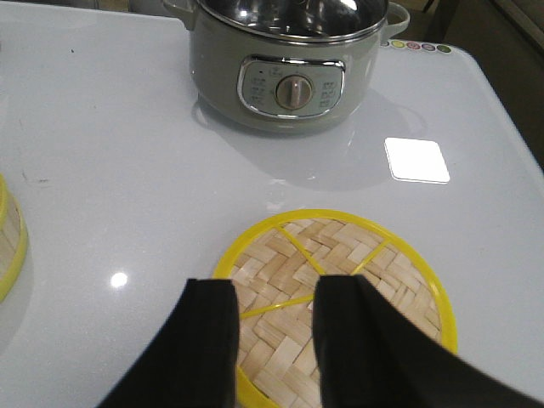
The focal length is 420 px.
By what amount is the spot at pixel x=36, y=362 deeper than the spot at pixel x=196, y=308?
A: 23 cm B: 82 cm C: 44 cm
Answer:
A
By what amount is the spot at pixel x=506, y=75 deeper than the woven lid at x=289, y=327?
A: 87 cm B: 190 cm
Answer:
A
By what amount is the spot at pixel x=60, y=59 deeper than the spot at pixel x=320, y=73?
A: 7 cm B: 15 cm C: 33 cm D: 3 cm
Answer:
B
By what amount is the spot at pixel x=125, y=90 deeper than the spot at pixel x=513, y=219?
A: 8 cm B: 17 cm C: 34 cm D: 70 cm
Answer:
A
